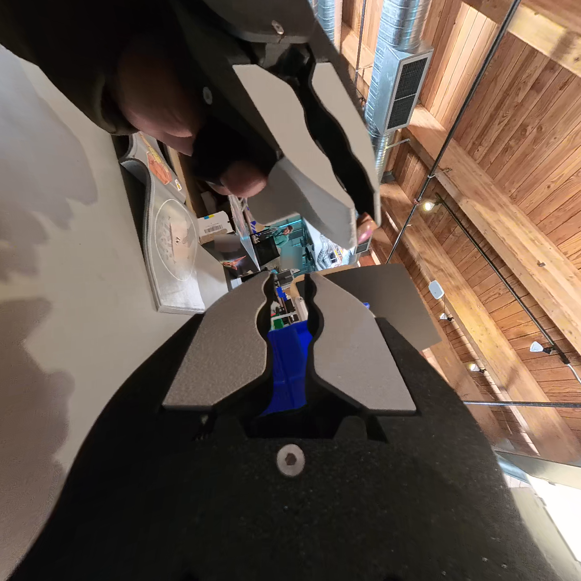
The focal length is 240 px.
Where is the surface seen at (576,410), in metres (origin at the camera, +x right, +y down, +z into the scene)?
(2.999, 1.261, 2.555)

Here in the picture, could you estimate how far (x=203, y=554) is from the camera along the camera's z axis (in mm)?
38

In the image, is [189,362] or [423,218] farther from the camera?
[423,218]

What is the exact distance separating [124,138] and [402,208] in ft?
14.55

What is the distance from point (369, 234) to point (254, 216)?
0.07m

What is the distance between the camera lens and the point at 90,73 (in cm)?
13.3

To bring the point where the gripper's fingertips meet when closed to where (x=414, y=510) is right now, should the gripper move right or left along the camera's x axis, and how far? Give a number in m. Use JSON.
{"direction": "right", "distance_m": 0.023}

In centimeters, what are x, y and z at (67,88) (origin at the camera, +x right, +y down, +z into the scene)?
(-12.9, -11.6, 14.0)

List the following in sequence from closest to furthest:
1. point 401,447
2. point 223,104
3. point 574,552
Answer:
point 401,447 → point 223,104 → point 574,552

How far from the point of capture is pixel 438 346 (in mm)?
4337

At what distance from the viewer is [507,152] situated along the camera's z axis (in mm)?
2378

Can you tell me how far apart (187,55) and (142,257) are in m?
0.20

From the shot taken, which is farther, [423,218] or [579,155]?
[423,218]

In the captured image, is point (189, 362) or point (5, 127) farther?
point (5, 127)

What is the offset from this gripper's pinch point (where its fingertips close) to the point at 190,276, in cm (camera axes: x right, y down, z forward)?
(-14.7, -1.2, 21.3)

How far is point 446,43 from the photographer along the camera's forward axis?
259.7 cm

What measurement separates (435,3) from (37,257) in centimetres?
415.8

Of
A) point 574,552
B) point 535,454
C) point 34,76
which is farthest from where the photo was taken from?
point 535,454

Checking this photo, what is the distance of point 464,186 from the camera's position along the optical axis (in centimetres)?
260.0

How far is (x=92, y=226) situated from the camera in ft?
0.65

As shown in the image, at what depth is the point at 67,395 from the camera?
0.13 m

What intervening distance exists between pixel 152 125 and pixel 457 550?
21.1 cm

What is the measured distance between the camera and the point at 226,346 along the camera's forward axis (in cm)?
8.1

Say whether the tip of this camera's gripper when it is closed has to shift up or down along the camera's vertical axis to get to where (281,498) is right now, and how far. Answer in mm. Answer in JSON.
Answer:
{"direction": "down", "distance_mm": 47}

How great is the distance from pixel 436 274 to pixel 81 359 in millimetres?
4105

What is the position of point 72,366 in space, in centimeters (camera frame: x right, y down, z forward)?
(-12.6, 4.4, 14.1)

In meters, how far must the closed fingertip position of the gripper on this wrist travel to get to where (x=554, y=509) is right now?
0.79
